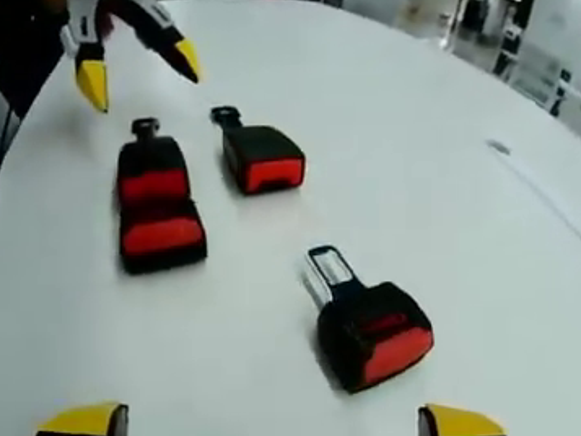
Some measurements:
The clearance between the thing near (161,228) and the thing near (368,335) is 6.6 cm.
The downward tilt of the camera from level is 41°.
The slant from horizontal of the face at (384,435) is 0°.
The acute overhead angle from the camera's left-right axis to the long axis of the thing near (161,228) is 67°.
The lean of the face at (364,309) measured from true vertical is 75°.
